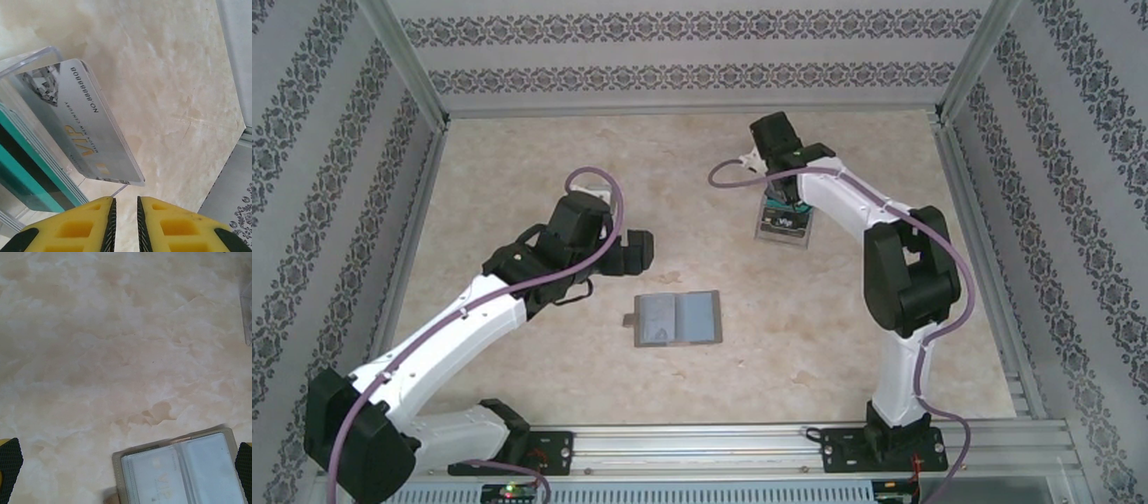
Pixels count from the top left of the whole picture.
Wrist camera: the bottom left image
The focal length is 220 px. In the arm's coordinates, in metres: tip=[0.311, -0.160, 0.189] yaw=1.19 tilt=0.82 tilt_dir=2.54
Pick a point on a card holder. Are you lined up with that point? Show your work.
Card holder: at (177, 471)
Spot straight below the gripper: (95, 449)
Error right in the image ~ 0.096 m
Error up in the image ~ -0.024 m
Image right, in the arm's axes = (cos(yaw), sin(yaw)) = (cos(1.19), sin(1.19)) = (0.372, 0.928)
Image up, in the arm's axes = (-sin(yaw), cos(yaw)) = (-0.928, 0.372)
Move = error right * image right + error up * image up = 0.096 * (0.372, 0.928) + (-0.024) * (-0.928, 0.372) = (0.058, 0.080) m
New position = tip + move = (0.311, -0.160) + (0.058, 0.080) = (0.369, -0.080) m
Length of the move = sqrt(0.058**2 + 0.080**2) = 0.099 m
Lined up (within 0.02 m)? 0.099 >= 0.02, so no
